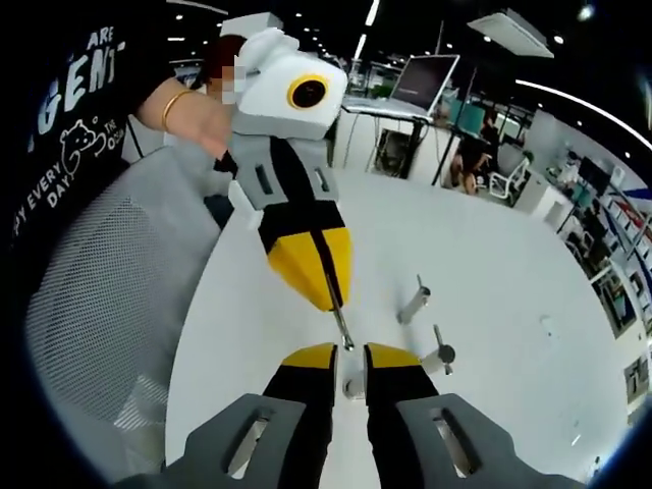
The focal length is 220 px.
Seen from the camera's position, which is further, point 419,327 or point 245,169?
point 419,327

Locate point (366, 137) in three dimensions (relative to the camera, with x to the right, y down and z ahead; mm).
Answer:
(245, -1002, 1743)

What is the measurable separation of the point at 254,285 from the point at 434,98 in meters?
0.644

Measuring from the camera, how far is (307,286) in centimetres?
11.5

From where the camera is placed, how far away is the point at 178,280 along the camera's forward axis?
0.816 ft

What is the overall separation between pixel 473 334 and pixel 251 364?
28.0cm

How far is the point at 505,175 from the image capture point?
1.686 m

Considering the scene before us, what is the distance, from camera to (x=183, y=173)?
253mm

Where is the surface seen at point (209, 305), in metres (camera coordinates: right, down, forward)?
(-0.157, 0.068, 0.223)

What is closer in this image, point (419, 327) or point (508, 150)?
point (419, 327)

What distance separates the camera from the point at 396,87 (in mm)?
678

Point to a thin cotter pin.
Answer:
[339,316]

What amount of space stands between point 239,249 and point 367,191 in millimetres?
302

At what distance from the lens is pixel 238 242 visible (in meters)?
0.304

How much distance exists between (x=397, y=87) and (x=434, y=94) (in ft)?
0.958

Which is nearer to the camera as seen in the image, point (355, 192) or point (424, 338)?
point (424, 338)

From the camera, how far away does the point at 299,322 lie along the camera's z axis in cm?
23.1

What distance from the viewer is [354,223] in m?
0.375
